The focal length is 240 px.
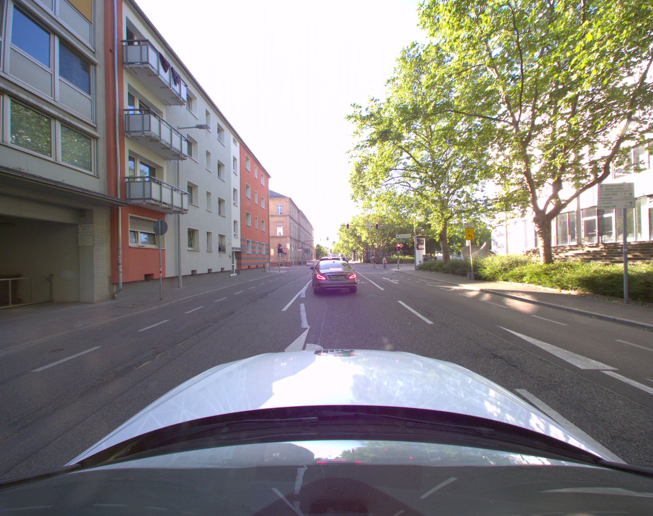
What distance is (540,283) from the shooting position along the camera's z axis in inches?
416

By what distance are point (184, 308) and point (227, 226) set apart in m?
12.4

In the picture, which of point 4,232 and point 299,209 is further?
point 299,209

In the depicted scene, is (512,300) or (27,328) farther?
(512,300)

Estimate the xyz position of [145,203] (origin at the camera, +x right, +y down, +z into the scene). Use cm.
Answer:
(-760, -213, 1000)

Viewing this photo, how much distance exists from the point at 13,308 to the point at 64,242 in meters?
2.50

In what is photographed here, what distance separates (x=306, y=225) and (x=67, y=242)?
68295mm

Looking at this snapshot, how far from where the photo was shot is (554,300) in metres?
8.00

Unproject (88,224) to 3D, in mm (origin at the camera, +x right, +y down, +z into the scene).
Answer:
(-8828, -1135, 8873)

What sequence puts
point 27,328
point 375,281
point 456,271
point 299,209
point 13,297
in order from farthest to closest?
point 299,209 > point 456,271 > point 375,281 > point 13,297 > point 27,328

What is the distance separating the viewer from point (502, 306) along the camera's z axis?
7.56 metres

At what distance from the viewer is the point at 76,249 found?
9.09 meters

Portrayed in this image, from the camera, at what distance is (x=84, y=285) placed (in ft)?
29.2

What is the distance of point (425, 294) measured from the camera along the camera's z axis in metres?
10.1

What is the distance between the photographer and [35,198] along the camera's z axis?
721 cm

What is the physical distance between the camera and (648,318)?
5689mm

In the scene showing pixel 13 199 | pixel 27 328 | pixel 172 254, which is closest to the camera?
pixel 27 328

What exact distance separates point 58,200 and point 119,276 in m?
3.08

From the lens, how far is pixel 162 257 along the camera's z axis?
12.1m

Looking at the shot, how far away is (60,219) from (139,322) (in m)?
5.39

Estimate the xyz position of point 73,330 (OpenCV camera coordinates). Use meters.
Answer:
(-6.21, 1.77, 5.89)

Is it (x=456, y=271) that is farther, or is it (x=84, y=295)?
(x=456, y=271)

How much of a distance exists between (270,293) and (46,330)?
691cm
